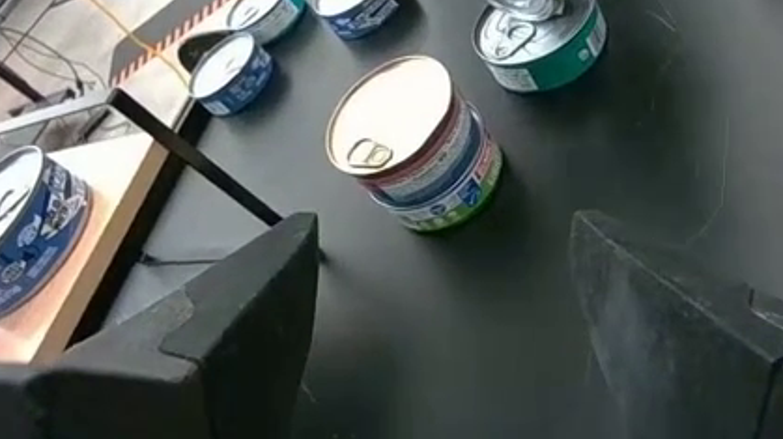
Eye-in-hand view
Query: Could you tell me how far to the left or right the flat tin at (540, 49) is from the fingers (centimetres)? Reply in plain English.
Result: The lateral shift required before the jaws line up with the flat tin at (540, 49) is 8.3 centimetres to the right.
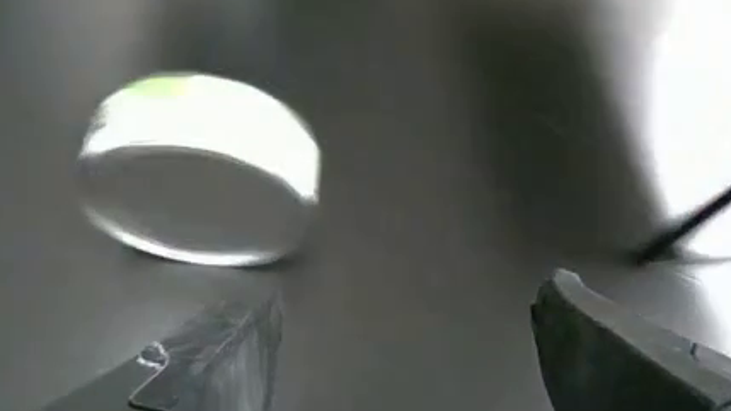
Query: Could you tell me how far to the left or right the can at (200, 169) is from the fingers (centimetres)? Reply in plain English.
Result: The lateral shift required before the jaws line up with the can at (200, 169) is 6.6 centimetres to the left.
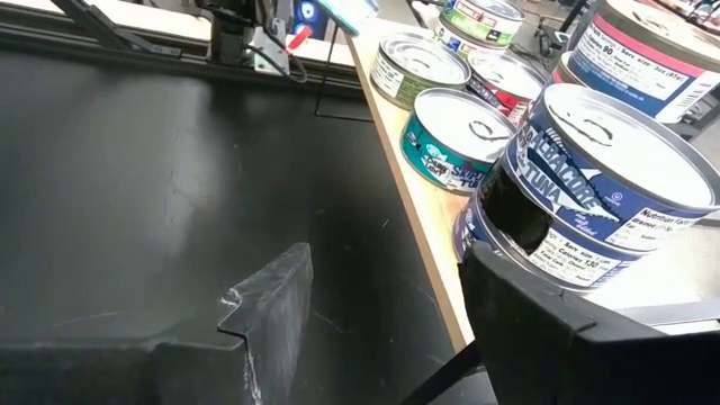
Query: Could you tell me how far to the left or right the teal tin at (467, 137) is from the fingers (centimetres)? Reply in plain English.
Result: The lateral shift required before the jaws line up with the teal tin at (467, 137) is 6.5 centimetres to the right.
